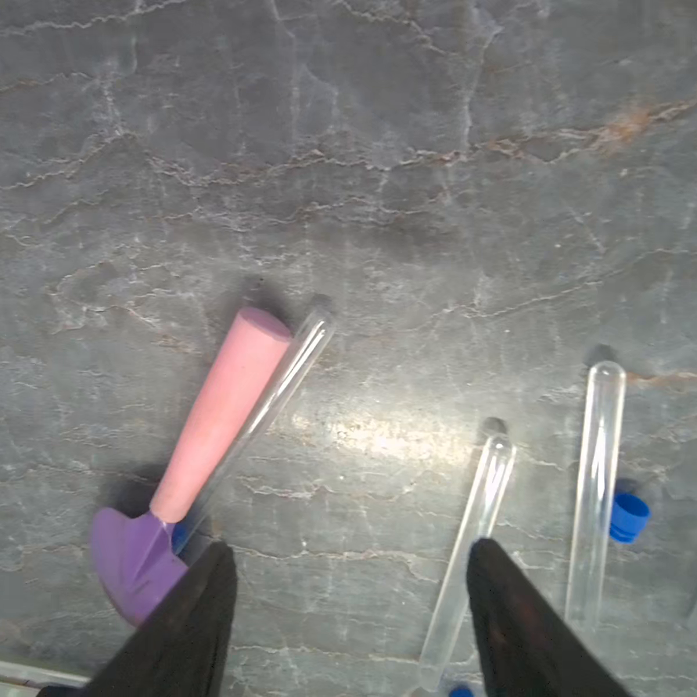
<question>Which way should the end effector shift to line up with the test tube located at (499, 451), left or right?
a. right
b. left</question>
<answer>a</answer>
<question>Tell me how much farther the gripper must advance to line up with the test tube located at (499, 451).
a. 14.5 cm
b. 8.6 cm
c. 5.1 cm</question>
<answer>b</answer>
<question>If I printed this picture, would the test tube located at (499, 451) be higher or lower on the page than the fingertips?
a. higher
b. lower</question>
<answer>a</answer>
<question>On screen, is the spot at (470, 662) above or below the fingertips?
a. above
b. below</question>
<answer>b</answer>
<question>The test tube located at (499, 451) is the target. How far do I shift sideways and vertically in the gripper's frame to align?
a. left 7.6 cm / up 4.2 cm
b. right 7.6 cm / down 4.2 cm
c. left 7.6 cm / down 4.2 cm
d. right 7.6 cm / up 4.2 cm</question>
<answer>b</answer>
